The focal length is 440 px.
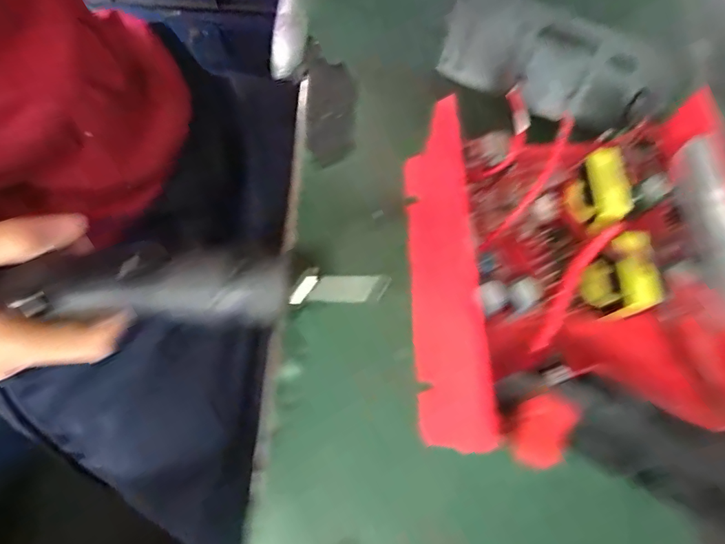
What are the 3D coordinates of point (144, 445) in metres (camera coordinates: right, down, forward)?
(-0.182, 0.147, 0.390)

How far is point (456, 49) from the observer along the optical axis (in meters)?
0.280

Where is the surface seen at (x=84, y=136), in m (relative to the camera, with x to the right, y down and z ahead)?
(-0.186, -0.092, 0.313)

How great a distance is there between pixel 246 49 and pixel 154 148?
51.7 centimetres

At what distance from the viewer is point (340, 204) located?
10.62 inches

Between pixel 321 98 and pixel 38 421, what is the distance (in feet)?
1.099

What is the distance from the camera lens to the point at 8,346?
0.771ft

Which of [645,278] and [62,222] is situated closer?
[645,278]

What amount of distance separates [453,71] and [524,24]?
4.9 cm

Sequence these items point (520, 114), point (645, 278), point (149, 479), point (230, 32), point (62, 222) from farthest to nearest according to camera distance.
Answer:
point (230, 32) > point (149, 479) > point (62, 222) > point (520, 114) > point (645, 278)

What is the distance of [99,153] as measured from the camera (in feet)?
1.053

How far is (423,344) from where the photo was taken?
223 millimetres

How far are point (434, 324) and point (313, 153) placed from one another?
5.35 inches

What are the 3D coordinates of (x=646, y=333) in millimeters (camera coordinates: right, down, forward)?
(142, 31, 207)

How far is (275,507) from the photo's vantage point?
0.215 meters

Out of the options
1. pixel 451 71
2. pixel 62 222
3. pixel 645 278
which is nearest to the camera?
pixel 645 278

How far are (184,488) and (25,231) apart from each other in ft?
0.886

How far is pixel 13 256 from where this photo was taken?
0.238 meters

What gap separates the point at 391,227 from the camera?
26.0 centimetres

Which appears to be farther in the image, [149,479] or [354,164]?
[149,479]

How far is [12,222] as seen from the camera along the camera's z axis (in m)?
0.233

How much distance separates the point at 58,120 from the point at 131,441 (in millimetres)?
257

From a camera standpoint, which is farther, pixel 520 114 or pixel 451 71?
pixel 451 71
